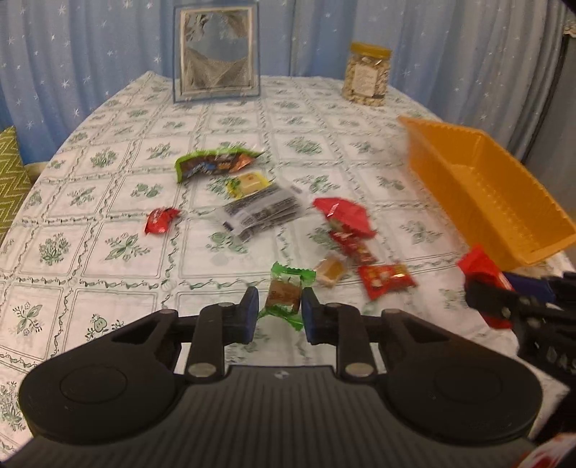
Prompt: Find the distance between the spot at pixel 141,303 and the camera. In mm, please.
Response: Roughly 190mm from the viewpoint.

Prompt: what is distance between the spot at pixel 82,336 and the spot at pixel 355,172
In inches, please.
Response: Straight line: 13.8in.

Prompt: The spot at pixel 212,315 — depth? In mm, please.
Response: Approximately 90mm.

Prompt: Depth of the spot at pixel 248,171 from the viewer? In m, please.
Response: It's roughly 0.324m from the lens.

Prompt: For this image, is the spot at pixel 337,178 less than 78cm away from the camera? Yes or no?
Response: yes

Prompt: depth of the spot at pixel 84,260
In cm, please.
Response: It's 21.0cm away.

